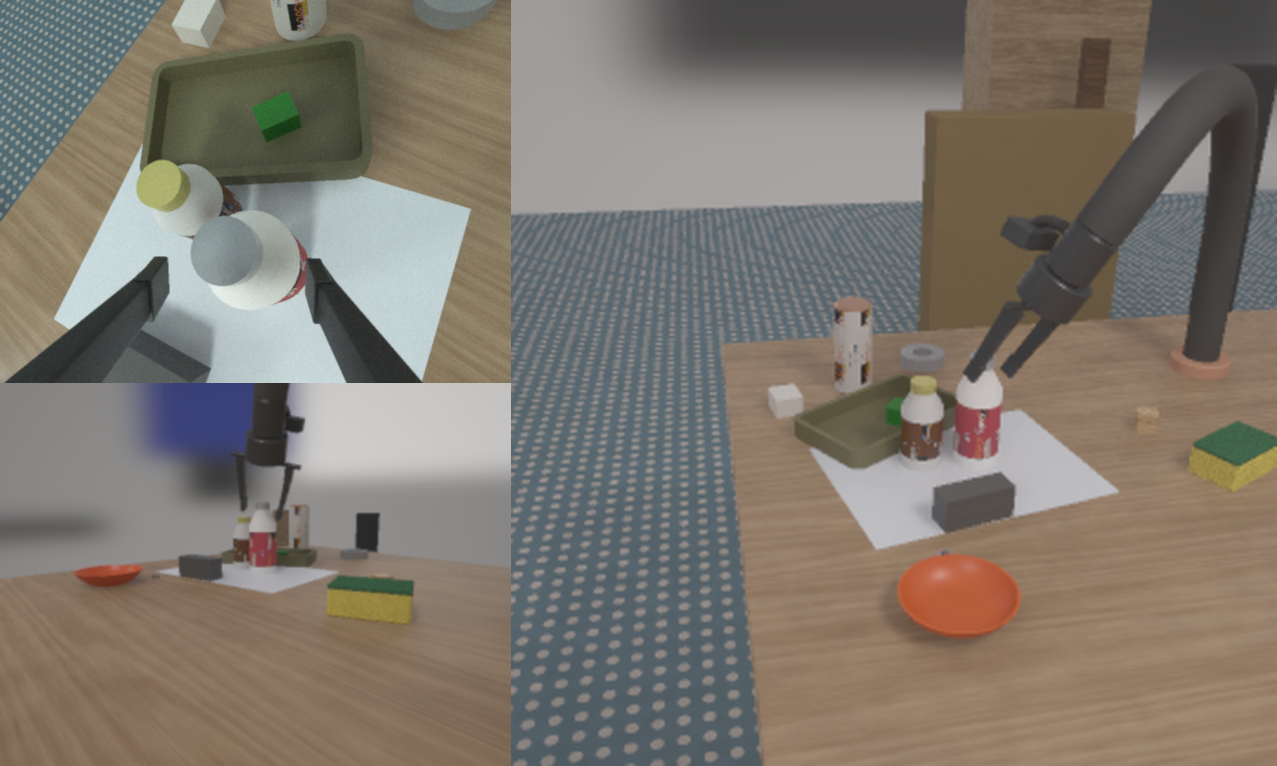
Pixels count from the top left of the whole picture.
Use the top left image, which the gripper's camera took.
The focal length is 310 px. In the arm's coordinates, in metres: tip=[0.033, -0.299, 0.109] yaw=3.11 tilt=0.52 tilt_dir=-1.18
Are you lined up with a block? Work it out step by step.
Block: pixel (156, 364)
Going straight down, the gripper lands at: (254, 277)
Offset right in the image ~ -0.084 m
Offset up in the image ~ -0.061 m
Image right, in the arm's axes = (cos(yaw), sin(yaw)) = (cos(3.11), sin(3.11)) = (-1.000, 0.032)
Image up, in the arm's axes = (-sin(yaw), cos(yaw)) = (-0.032, -1.000)
Move = offset right * image right + offset up * image up = -0.084 * (-1.000, 0.032) + (-0.061) * (-0.032, -1.000) = (0.086, 0.058) m
New position = tip + move = (0.033, -0.299) + (0.086, 0.058) = (0.119, -0.241) m
Distance to move = sqrt(0.086**2 + 0.058**2) = 0.104 m
Lined up (within 0.02 m)? 0.104 >= 0.02, so no
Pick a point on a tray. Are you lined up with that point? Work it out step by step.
Tray: pixel (226, 127)
Going straight down, the gripper lands at: (254, 277)
Offset right in the image ~ -0.050 m
Offset up in the image ~ 0.147 m
Image right, in the arm's axes = (cos(yaw), sin(yaw)) = (cos(3.11), sin(3.11)) = (-1.000, 0.032)
Image up, in the arm's axes = (-sin(yaw), cos(yaw)) = (-0.032, -1.000)
Move = offset right * image right + offset up * image up = -0.050 * (-1.000, 0.032) + 0.147 * (-0.032, -1.000) = (0.045, -0.149) m
New position = tip + move = (0.033, -0.299) + (0.045, -0.149) = (0.078, -0.448) m
Distance to move = sqrt(0.045**2 + (-0.149)**2) = 0.156 m
Lined up (within 0.02 m)? 0.156 >= 0.02, so no
